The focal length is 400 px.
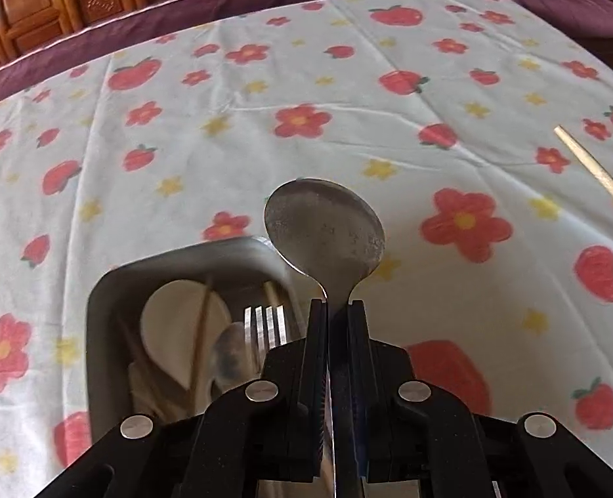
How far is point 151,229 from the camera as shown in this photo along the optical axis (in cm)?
31.2

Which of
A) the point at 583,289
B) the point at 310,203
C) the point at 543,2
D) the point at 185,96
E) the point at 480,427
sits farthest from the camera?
the point at 543,2

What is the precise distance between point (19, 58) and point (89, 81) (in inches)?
31.23

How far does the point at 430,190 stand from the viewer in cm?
30.6

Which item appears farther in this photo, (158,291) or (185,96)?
(185,96)

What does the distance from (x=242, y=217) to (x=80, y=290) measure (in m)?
0.14

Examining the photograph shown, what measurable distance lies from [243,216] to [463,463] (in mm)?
268

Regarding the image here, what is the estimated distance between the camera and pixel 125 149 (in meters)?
0.38

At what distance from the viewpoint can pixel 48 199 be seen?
13.76 inches

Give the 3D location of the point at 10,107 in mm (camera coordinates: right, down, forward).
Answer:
(-485, -211, 492)

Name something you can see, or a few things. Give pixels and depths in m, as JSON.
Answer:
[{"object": "metal utensil box", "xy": [101, 290], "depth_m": 0.219}, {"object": "metal spoon", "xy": [325, 225], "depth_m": 0.141}]

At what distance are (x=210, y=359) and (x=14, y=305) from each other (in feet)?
0.67

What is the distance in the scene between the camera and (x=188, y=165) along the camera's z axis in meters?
0.35

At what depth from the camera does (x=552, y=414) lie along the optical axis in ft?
0.64

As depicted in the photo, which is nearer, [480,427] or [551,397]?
[480,427]

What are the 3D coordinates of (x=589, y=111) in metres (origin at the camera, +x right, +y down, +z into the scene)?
(0.315, -0.148, 0.350)

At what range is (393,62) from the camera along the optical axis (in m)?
0.42

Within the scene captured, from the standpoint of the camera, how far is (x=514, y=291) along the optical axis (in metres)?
0.25
